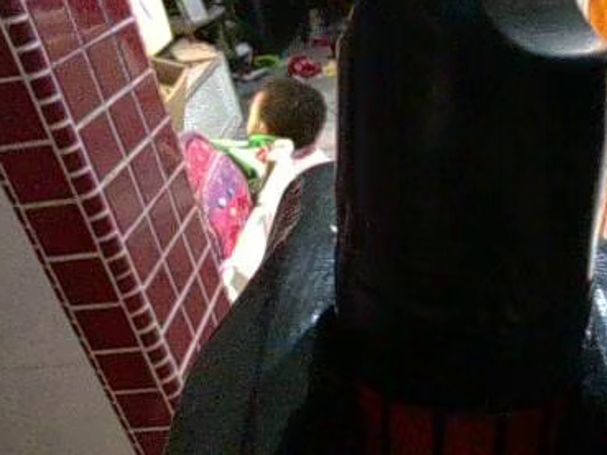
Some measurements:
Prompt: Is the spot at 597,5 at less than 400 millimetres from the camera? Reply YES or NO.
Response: NO.

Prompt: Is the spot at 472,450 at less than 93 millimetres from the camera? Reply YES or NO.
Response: YES.

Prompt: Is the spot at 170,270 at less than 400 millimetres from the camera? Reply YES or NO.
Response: NO.

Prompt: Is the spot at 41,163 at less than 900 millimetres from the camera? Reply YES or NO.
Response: YES.

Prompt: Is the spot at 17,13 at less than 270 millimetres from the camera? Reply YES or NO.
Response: NO.

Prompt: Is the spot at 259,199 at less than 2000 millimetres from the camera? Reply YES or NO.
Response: YES.

